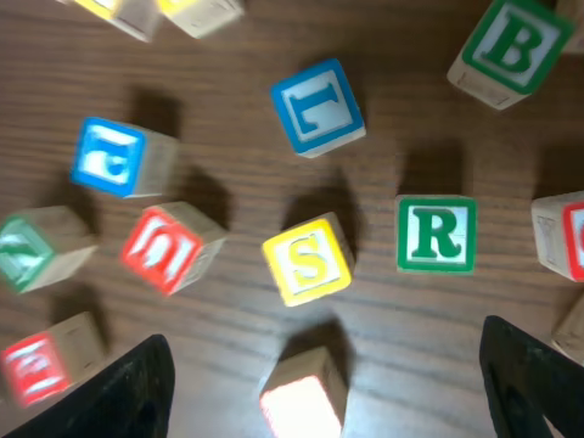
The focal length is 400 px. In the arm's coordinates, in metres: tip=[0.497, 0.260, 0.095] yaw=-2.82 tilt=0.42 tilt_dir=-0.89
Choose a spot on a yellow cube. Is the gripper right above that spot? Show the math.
Yellow cube: at (308, 254)
Spot straight below the gripper: (340, 296)
Error right in the picture ≈ -0.013 m
Error up in the picture ≈ 0.017 m
Picture right, in the arm's axes = (cos(yaw), sin(yaw)) = (cos(-2.82), sin(-2.82)) = (-0.949, -0.316)
Picture up, in the arm's axes = (-sin(yaw), cos(yaw)) = (0.316, -0.949)
Move = error right × picture right + error up × picture up = -0.013 × (-0.949, -0.316) + 0.017 × (0.316, -0.949) = (0.018, -0.012) m
Target = tip + move = (0.497, 0.260) + (0.018, -0.012) = (0.515, 0.248) m
Length of the move = √(0.018² + (-0.012)²) = 0.022 m
Lined up (within 0.02 m)? 0.022 ≥ 0.02, so no
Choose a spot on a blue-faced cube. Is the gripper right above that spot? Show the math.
Blue-faced cube: at (124, 159)
Spot straight below the gripper: (340, 296)
Error right in the picture ≈ -0.095 m
Error up in the picture ≈ 0.057 m
Picture right, in the arm's axes = (cos(yaw), sin(yaw)) = (cos(-2.82), sin(-2.82)) = (-0.949, -0.316)
Picture up, in the arm's axes = (-sin(yaw), cos(yaw)) = (0.316, -0.949)
Move = error right × picture right + error up × picture up = -0.095 × (-0.949, -0.316) + 0.057 × (0.316, -0.949) = (0.108, -0.024) m
Target = tip + move = (0.497, 0.260) + (0.108, -0.024) = (0.605, 0.236) m
Length of the move = √(0.108² + (-0.024)²) = 0.111 m
Lined up (within 0.02 m)? 0.111 ≥ 0.02, so no
